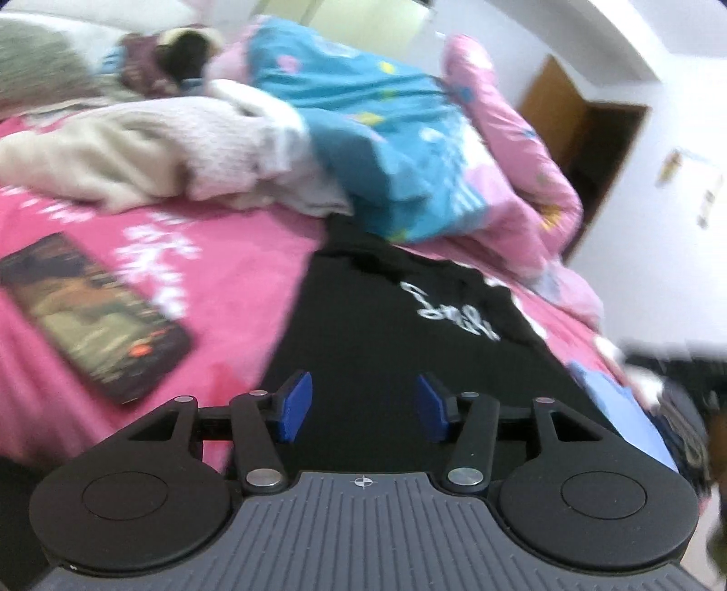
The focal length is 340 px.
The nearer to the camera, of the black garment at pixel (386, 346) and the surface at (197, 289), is the surface at (197, 289).
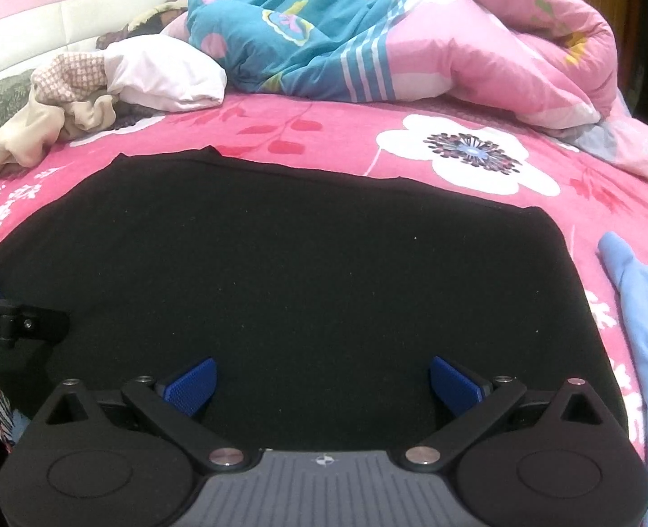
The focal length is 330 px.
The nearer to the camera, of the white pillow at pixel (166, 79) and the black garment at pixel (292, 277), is the black garment.
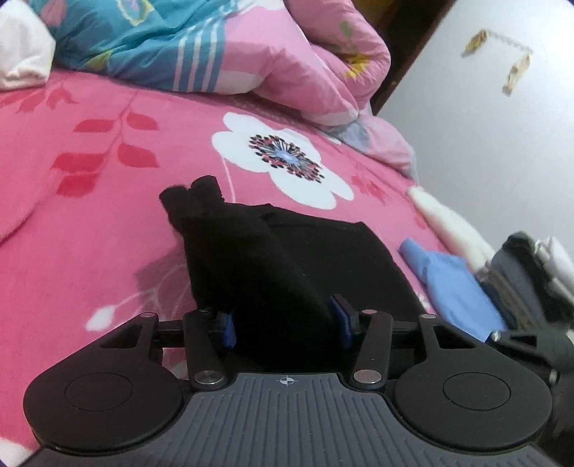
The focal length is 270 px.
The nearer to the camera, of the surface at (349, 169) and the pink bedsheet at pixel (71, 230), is the pink bedsheet at pixel (71, 230).
